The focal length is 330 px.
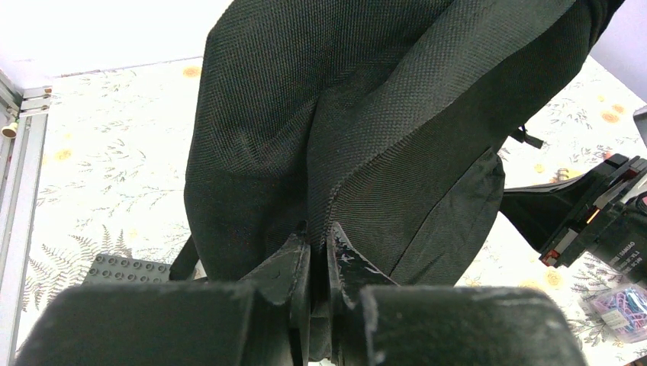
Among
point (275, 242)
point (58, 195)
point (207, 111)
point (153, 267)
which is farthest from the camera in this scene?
point (58, 195)

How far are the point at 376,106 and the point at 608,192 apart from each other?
0.25m

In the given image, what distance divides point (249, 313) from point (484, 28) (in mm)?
116

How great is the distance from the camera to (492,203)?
1.047 feet

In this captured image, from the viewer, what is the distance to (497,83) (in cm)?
23.7

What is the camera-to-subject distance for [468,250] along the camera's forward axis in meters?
0.30

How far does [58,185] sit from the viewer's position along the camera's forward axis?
472 millimetres

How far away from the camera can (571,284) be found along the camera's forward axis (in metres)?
0.45

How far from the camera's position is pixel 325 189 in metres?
0.11

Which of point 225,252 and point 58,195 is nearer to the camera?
point 225,252

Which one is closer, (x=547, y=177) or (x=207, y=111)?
(x=207, y=111)

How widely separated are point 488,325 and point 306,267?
0.07 m

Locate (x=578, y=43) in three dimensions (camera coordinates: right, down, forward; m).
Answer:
(0.159, -0.090, 0.203)

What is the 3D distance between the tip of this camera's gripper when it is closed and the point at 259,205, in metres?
0.03

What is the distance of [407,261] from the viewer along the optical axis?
26.0cm

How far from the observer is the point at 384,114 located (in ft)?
0.35

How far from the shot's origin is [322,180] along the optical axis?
116mm

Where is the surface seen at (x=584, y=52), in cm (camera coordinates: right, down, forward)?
(16.7, -8.6, 21.0)

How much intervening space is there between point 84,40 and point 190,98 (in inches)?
7.68

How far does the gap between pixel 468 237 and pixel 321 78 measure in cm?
23.6

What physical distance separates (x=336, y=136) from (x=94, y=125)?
1.883 ft

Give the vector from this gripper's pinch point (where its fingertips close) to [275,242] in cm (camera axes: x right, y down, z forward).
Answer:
(-2.2, 0.8, 1.0)

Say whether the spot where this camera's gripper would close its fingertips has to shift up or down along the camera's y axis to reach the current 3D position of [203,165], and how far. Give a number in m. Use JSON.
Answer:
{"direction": "up", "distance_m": 0.027}

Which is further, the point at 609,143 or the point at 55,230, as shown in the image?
the point at 609,143

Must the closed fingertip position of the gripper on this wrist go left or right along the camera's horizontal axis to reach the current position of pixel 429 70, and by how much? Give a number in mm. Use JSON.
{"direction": "right", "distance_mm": 36}

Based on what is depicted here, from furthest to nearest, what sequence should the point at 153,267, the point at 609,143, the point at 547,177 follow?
the point at 609,143 → the point at 547,177 → the point at 153,267

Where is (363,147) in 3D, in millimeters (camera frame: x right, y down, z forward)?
(12, -13, 107)
